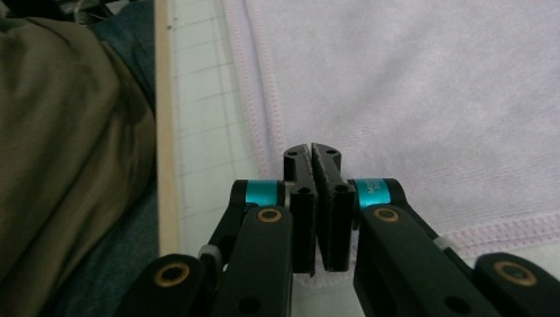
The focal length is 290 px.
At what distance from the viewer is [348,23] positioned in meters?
0.154

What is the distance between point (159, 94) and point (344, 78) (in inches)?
3.69

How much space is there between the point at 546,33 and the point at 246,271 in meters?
0.172

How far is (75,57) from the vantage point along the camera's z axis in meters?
0.247

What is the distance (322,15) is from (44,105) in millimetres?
197

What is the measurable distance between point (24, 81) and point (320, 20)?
0.672ft

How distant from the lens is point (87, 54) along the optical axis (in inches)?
10.35

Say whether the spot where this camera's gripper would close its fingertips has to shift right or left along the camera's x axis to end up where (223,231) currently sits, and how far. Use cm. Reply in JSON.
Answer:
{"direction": "left", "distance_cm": 2.3}

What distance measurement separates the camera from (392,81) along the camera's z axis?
0.136m

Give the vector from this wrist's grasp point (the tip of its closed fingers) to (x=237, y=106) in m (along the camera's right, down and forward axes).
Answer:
(-0.029, -0.031, 0.024)

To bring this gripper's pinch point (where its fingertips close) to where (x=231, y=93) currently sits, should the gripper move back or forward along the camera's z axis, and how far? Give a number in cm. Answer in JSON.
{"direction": "forward", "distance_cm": 2.8}

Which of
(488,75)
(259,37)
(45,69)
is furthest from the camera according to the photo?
(45,69)

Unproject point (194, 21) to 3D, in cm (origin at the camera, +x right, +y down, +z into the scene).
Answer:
(-5.0, -8.1, 16.9)

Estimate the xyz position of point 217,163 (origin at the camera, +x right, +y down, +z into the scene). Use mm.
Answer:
(-27, 2, 124)

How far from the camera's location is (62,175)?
19.8cm

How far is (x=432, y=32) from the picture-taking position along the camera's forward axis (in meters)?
0.142

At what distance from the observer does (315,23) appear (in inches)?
6.19

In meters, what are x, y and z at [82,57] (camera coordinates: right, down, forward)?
(-0.177, -0.091, 0.256)

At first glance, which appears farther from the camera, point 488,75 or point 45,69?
point 45,69

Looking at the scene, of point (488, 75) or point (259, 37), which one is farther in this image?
point (259, 37)

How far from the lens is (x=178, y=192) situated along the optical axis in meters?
0.120

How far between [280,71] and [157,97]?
64 mm

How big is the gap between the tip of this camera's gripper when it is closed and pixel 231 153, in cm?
3.3

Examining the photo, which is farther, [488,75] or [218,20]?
[218,20]

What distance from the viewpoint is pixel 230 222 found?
3.09 inches

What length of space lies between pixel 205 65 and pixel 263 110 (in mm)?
44

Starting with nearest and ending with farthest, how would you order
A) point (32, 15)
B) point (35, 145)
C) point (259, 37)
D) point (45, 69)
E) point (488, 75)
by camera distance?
1. point (488, 75)
2. point (259, 37)
3. point (35, 145)
4. point (45, 69)
5. point (32, 15)
